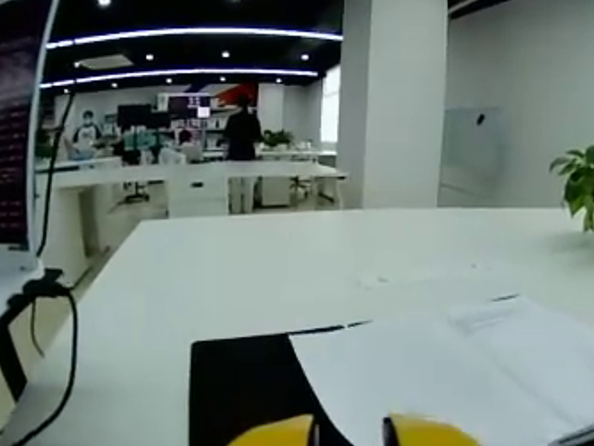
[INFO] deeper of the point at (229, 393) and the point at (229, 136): the point at (229, 136)
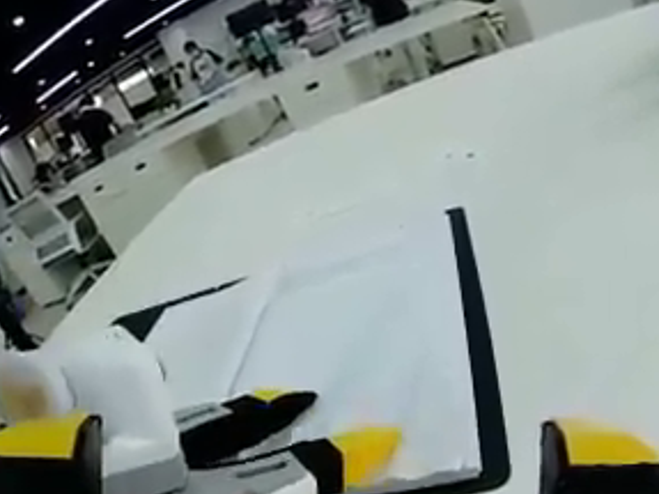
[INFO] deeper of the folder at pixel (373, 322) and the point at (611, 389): the folder at pixel (373, 322)
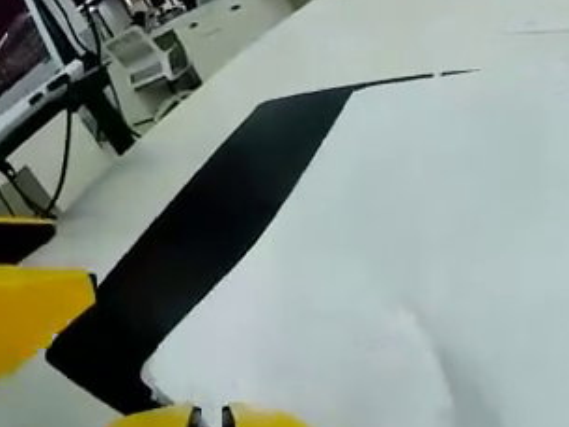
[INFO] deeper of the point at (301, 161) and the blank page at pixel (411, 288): the point at (301, 161)
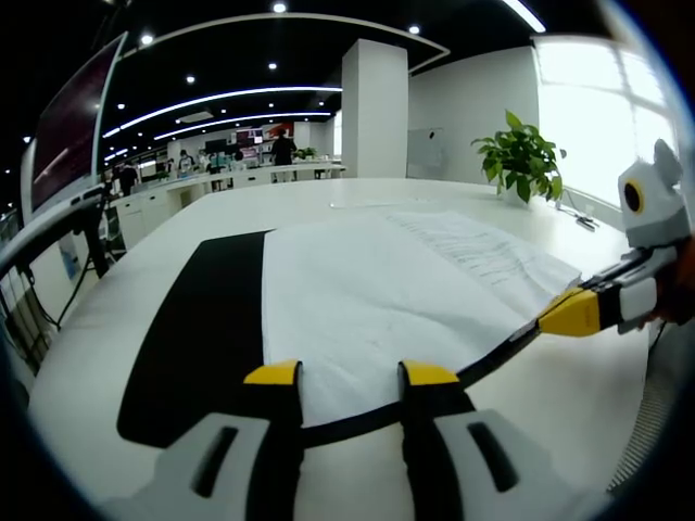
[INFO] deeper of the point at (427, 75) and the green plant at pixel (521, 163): the point at (427, 75)
